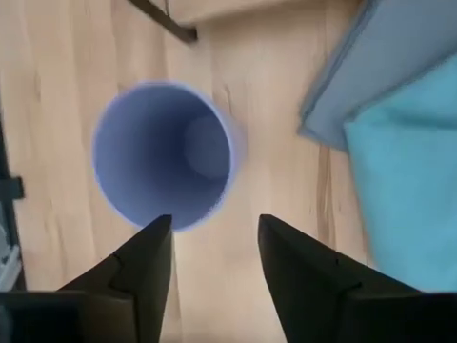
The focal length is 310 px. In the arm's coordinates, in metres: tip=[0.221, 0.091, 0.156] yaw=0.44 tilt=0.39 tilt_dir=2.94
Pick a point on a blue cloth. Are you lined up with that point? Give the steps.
Blue cloth: at (423, 134)
Going straight down, the gripper lands at: (264, 170)
Offset right in the image ≈ 0.107 m
Offset up in the image ≈ 0.032 m
Image right, in the arm's axes = (cos(yaw), sin(yaw)) = (cos(0.44), sin(0.44)) = (0.905, 0.426)
Image up, in the arm's axes = (-sin(yaw), cos(yaw)) = (-0.426, 0.905)
Move = offset right × image right + offset up × image up = 0.107 × (0.905, 0.426) + 0.032 × (-0.426, 0.905) = (0.083, 0.075) m
New position = tip + move = (0.221, 0.091) + (0.083, 0.075) = (0.304, 0.166) m
Length of the move = √(0.083² + 0.075²) = 0.112 m
Lined up (within 0.02 m)? 0.112 ≥ 0.02, so no
